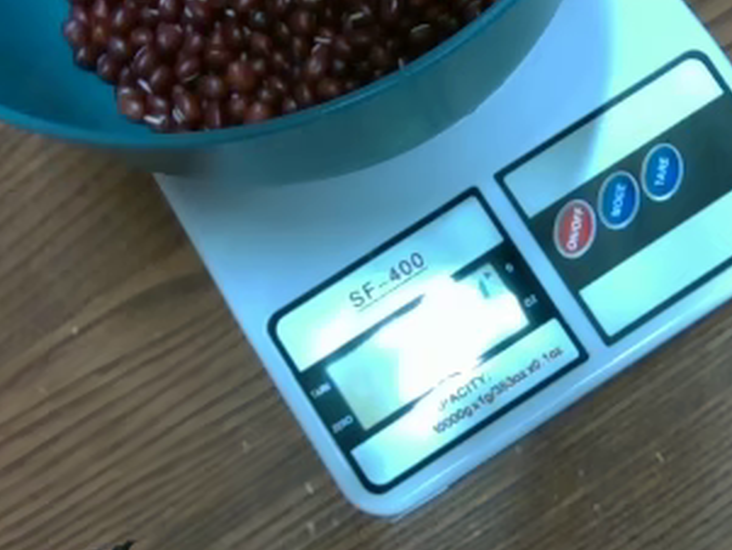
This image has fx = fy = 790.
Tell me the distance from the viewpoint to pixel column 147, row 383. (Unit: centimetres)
24.6 cm
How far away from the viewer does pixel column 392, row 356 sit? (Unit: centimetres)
21.2 cm
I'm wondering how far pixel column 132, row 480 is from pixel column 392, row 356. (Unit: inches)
3.4 in
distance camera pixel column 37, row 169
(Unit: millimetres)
275 mm
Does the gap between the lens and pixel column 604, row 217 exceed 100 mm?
yes
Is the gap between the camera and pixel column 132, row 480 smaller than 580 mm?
yes
